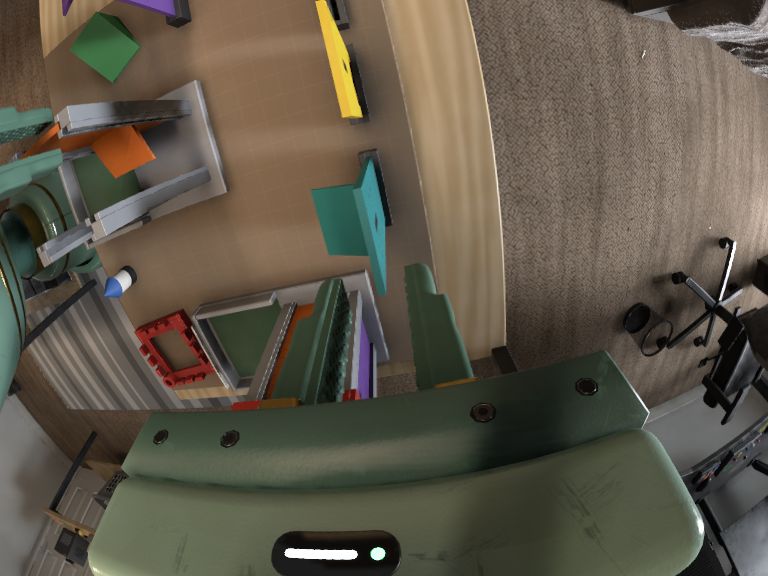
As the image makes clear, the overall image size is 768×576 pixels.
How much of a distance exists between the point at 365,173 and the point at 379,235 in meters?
0.038

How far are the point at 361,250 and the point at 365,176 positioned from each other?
0.050 m

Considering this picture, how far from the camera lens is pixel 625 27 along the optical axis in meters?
0.774

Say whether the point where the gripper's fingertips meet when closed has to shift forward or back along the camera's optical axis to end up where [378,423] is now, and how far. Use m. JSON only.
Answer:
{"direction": "back", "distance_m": 0.093}

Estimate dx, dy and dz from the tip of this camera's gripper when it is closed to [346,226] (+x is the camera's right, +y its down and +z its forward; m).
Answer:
(-0.020, -0.039, 0.057)

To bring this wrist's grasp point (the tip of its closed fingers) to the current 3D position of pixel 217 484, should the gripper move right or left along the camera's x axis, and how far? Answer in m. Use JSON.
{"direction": "left", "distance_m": 0.029}

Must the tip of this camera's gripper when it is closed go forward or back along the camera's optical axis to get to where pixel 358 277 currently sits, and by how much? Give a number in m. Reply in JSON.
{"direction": "forward", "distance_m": 0.168}

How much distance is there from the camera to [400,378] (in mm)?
1476

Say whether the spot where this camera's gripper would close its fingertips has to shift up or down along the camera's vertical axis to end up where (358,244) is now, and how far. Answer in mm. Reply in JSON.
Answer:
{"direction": "up", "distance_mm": 28}

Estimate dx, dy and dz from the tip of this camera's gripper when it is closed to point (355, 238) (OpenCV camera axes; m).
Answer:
(-0.015, -0.032, 0.059)

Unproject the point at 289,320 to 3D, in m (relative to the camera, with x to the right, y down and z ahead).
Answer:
(-0.086, 0.029, 0.302)

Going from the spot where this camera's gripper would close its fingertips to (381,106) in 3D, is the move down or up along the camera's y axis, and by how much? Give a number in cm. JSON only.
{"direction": "up", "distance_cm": 15.3}

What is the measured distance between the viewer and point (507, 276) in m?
1.250

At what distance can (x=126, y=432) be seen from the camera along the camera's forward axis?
1742 millimetres

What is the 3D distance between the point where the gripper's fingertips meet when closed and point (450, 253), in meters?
0.200

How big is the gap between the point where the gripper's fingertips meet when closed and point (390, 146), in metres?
0.173

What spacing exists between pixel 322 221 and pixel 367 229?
6.7 cm

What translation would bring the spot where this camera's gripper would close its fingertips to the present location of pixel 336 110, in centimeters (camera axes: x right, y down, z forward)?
(-3.7, -15.0, 10.7)

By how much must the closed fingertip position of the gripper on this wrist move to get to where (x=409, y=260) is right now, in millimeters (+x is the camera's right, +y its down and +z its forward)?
(27, -28, 174)

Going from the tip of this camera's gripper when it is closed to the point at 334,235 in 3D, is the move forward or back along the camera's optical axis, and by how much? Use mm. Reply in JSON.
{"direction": "forward", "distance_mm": 66}
